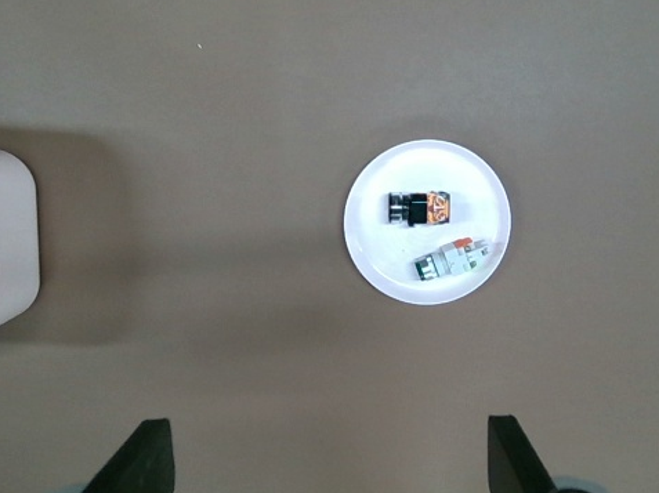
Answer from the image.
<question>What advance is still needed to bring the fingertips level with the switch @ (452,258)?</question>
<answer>roughly 415 millimeters</answer>
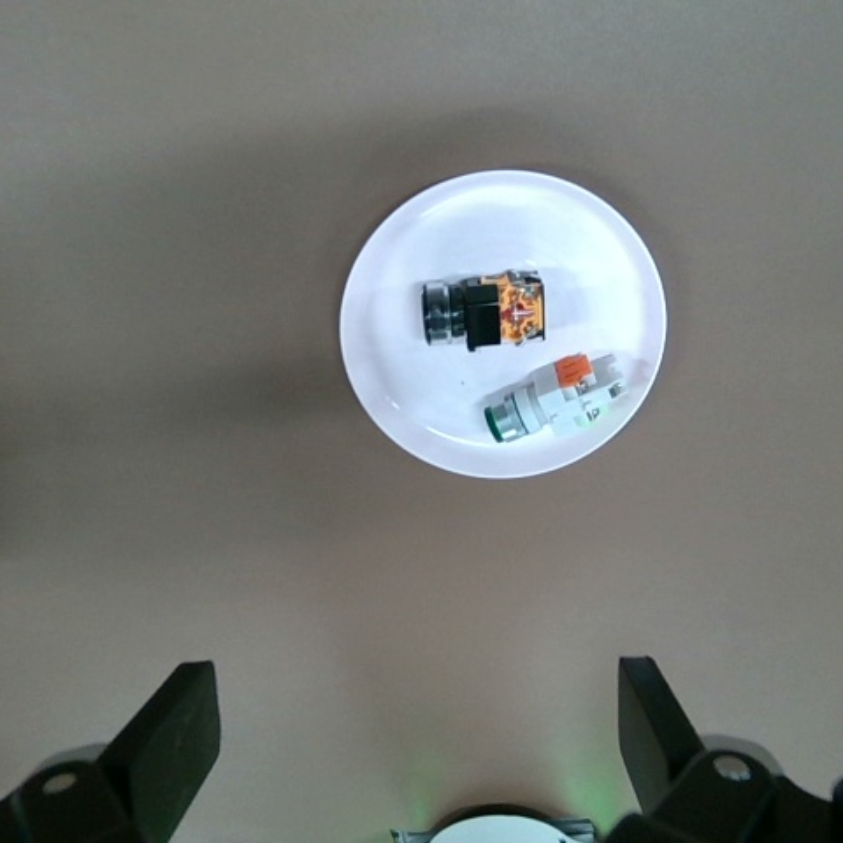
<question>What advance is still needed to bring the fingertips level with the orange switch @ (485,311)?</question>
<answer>roughly 214 millimeters</answer>
